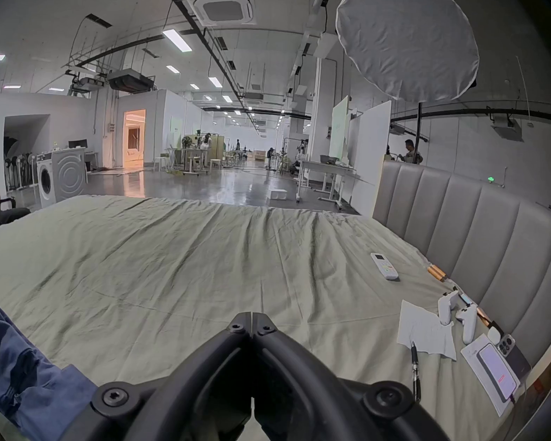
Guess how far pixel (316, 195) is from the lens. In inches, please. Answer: 170.2 in or so.
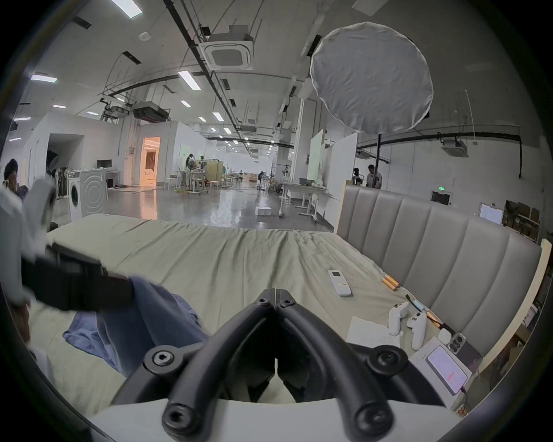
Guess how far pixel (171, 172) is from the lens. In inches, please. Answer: 229.3 in or so.
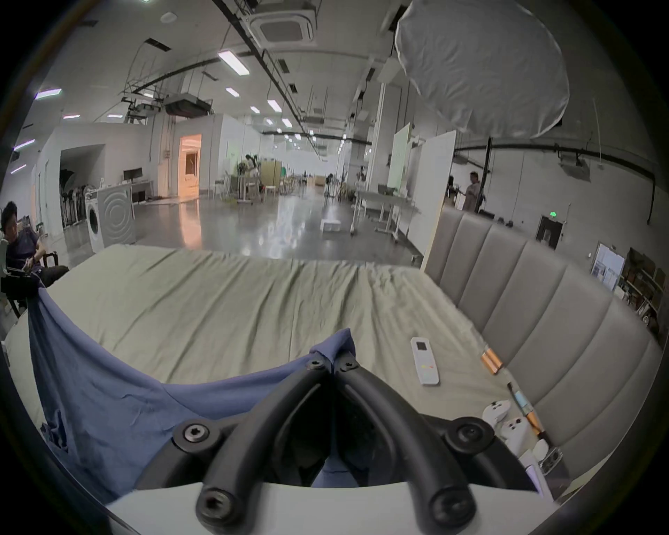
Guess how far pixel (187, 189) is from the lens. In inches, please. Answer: 222.1 in or so.
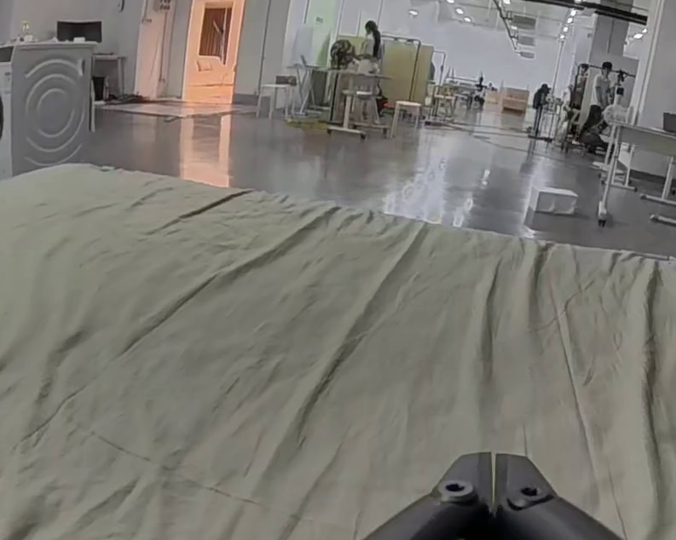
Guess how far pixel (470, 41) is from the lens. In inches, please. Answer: 257.3 in or so.
